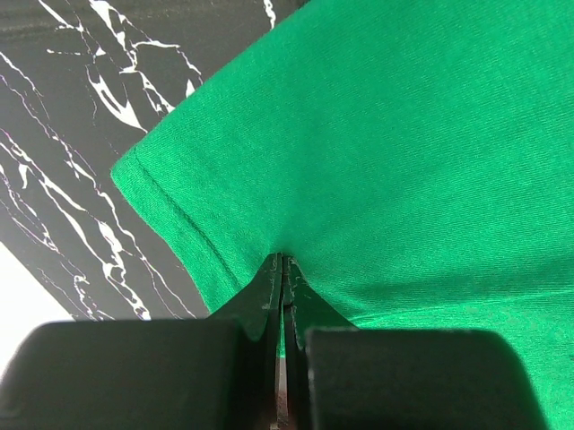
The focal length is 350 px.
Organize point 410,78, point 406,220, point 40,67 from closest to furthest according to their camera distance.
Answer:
1. point 410,78
2. point 406,220
3. point 40,67

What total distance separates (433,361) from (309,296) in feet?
0.215

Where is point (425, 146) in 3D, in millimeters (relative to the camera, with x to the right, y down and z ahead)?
(41, -22, 105)

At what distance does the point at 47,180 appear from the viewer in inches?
7.76

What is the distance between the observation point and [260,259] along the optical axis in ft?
0.507

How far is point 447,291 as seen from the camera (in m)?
0.128

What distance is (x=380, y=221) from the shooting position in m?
0.125

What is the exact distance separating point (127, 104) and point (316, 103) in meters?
0.081

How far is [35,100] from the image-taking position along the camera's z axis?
0.536 feet

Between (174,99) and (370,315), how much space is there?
0.118 meters

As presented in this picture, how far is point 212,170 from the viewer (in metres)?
0.136

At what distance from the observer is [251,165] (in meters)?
0.129

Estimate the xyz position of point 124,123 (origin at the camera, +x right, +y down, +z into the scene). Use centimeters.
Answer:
(-7.0, -4.0, 14.7)

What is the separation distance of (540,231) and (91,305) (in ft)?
0.948

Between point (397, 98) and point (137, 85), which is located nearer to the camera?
point (397, 98)

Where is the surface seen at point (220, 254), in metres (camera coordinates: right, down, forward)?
(-0.031, 0.017, 0.161)

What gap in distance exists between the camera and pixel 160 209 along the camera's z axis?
0.524 feet

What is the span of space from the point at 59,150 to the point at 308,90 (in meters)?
0.142

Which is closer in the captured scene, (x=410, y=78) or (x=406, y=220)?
(x=410, y=78)

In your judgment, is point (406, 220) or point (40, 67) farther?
point (40, 67)

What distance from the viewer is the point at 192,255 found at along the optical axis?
16.7 centimetres

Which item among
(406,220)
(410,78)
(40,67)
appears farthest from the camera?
(40,67)

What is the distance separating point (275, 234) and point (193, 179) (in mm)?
40
